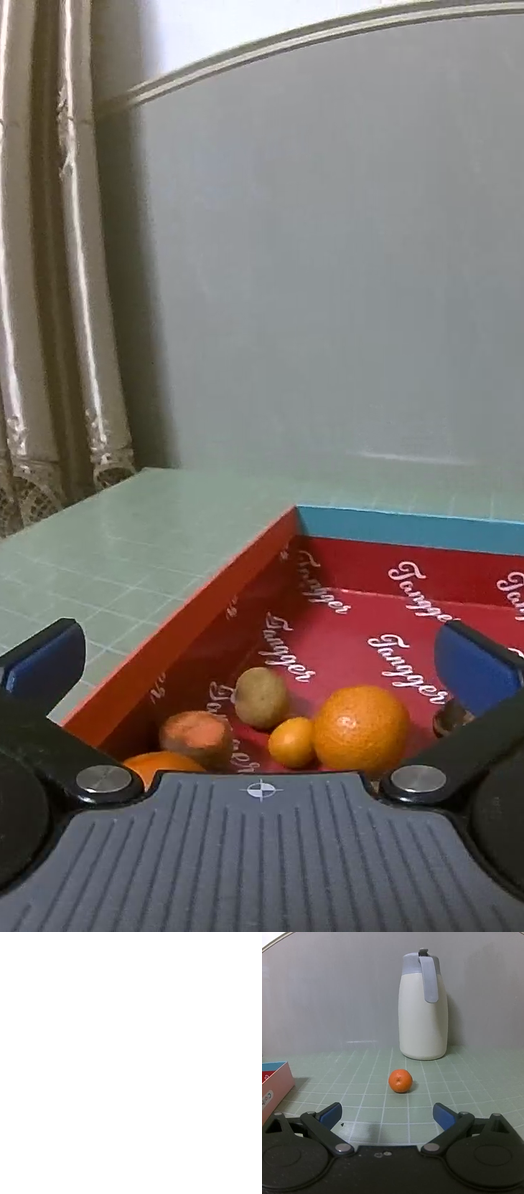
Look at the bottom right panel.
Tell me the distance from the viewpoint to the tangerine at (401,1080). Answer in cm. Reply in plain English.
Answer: The z-distance from the camera to the tangerine at (401,1080) is 22.8 centimeters.
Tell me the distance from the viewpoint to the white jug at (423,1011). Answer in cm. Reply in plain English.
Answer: The z-distance from the camera to the white jug at (423,1011) is 30.0 centimeters.
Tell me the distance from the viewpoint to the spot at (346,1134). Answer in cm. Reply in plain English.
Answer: The z-distance from the camera to the spot at (346,1134) is 16.5 centimeters.
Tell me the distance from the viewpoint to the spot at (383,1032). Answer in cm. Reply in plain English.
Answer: The z-distance from the camera to the spot at (383,1032) is 46.1 centimeters.
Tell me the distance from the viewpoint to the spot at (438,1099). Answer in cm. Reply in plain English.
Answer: The z-distance from the camera to the spot at (438,1099) is 22.1 centimeters.
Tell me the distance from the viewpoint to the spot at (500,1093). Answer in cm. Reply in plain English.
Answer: The z-distance from the camera to the spot at (500,1093) is 21.5 centimeters.
